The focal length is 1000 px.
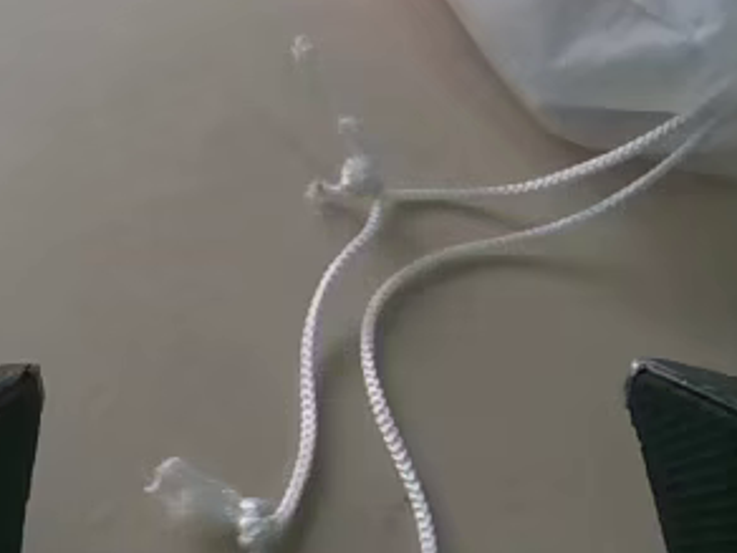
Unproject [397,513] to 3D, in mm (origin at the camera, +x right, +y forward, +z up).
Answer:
(5, 177, -42)

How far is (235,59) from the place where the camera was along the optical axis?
264 mm

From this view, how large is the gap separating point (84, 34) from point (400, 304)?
0.113 metres

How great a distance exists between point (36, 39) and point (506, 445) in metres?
0.155

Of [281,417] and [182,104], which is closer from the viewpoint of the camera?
[281,417]

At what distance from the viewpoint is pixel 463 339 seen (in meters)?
0.212

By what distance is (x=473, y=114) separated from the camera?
27.2 centimetres

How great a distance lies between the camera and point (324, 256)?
220 mm

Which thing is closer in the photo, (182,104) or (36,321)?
(36,321)

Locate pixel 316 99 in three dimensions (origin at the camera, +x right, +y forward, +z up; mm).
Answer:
(-14, 261, 45)

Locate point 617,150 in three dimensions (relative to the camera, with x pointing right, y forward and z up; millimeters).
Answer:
(62, 264, 32)

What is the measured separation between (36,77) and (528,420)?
0.464ft

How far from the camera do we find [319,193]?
0.233 meters

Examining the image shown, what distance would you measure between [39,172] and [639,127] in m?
0.149

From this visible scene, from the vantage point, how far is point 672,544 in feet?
0.322

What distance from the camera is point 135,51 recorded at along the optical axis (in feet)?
0.838

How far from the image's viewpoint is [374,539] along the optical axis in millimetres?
172

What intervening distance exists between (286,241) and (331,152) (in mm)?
36

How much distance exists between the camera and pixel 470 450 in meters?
0.191

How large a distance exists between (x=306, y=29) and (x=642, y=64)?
0.091 meters
